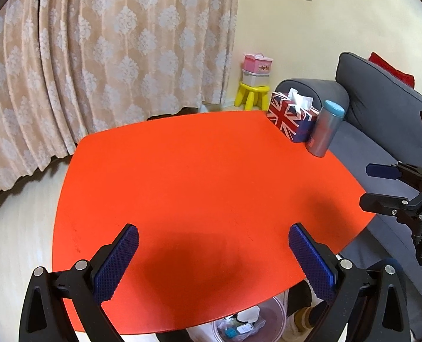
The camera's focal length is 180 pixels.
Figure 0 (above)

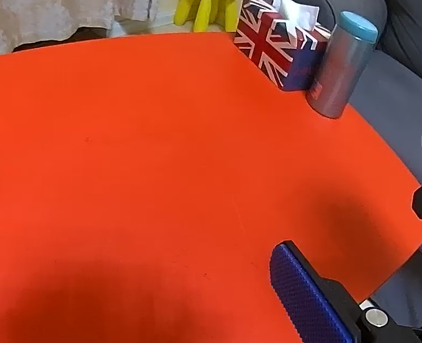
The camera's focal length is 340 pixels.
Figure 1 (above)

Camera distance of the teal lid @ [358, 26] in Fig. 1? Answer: Maybe 40.0 centimeters.
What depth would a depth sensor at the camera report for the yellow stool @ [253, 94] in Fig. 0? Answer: Depth: 152.6 centimeters.
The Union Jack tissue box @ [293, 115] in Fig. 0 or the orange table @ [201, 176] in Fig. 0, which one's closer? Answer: It looks like the orange table is nearer.
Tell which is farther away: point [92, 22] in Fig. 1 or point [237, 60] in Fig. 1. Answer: Point [92, 22] in Fig. 1, it's more distant.
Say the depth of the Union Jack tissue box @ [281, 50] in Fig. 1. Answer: Estimated at 49.6 centimeters.
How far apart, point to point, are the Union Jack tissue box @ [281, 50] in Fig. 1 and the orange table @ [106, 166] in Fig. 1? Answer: That's roughly 33.0 centimeters.
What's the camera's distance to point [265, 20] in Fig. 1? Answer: That's 50.6 centimeters.
